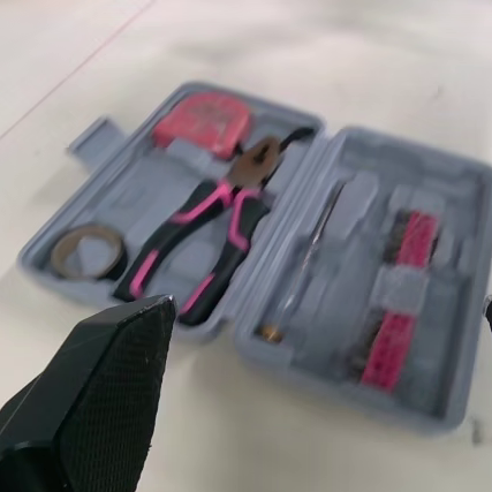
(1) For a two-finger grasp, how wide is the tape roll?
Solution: About 4.2 cm
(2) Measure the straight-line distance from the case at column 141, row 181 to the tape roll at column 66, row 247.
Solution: About 6.4 cm
